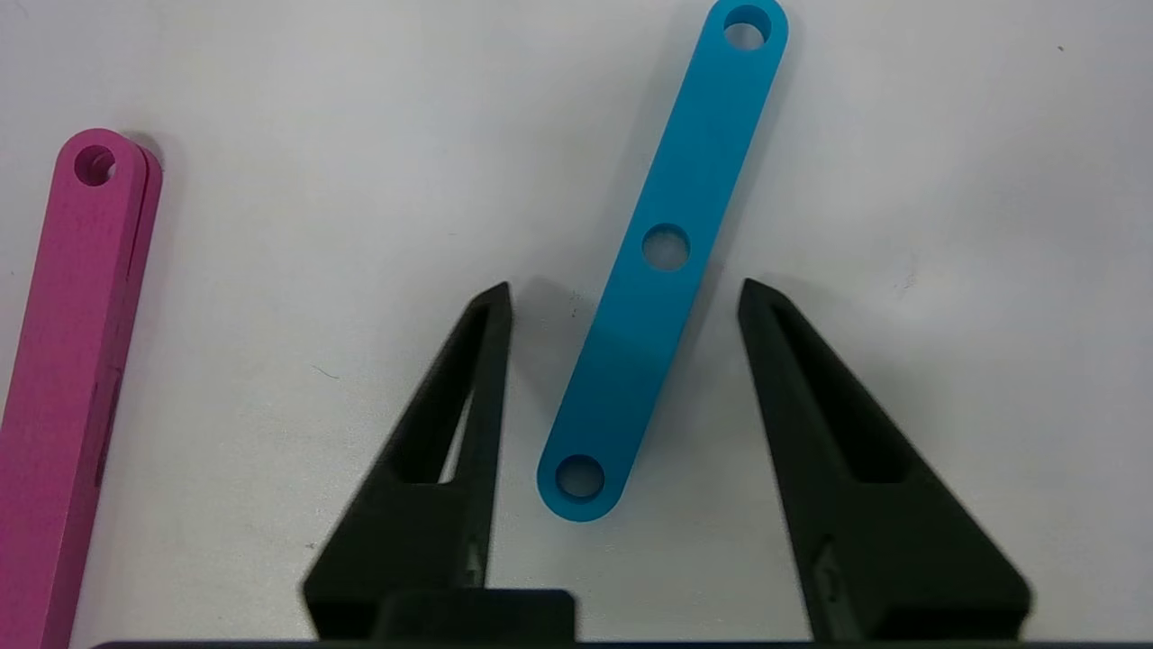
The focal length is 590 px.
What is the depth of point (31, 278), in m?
0.125
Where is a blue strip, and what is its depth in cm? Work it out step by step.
Pixel: (662, 260)
Opposite edges: (622, 242), (703, 272)
Size in the image = sqrt((703 - 622)**2 + (272 - 242)**2) = 86 px
True size ~ 1.8 cm
Distance from the camera = focal length * true size / size in the image = 590 * 1.8 / 86 = 12.3 cm
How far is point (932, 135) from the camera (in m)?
0.130
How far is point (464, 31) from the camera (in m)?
0.135
